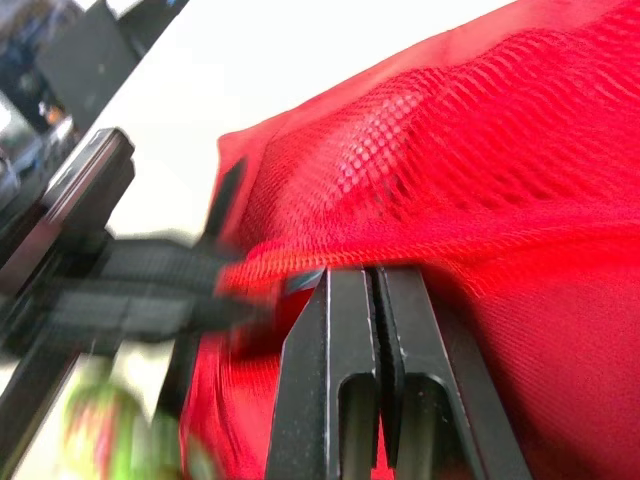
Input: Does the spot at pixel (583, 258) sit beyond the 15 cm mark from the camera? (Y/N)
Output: N
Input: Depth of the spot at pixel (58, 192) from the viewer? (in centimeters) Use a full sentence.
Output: The range from the camera to the spot at pixel (58, 192) is 11.8 cm.
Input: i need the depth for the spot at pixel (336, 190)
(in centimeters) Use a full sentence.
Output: The spot at pixel (336, 190) appears at a camera distance of 9.4 cm.
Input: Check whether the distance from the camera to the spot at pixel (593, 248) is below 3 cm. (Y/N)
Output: N
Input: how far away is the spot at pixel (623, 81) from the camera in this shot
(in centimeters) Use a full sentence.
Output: From where the picture was taken, the spot at pixel (623, 81) is about 8.1 cm away.
